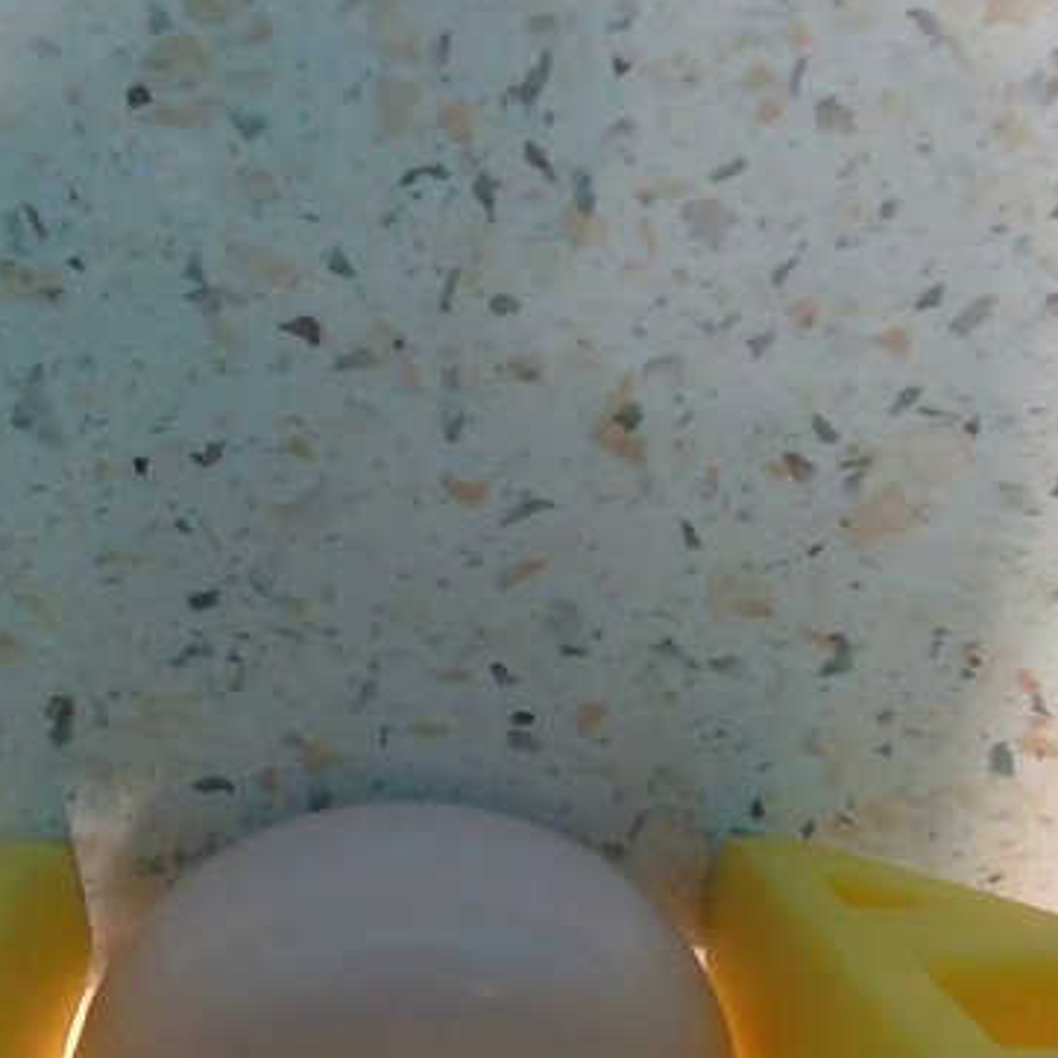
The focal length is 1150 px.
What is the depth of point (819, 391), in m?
0.079
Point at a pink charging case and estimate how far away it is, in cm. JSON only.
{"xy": [402, 927], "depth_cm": 7.5}
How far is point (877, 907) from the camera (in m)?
0.077
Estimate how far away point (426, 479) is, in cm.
8.1
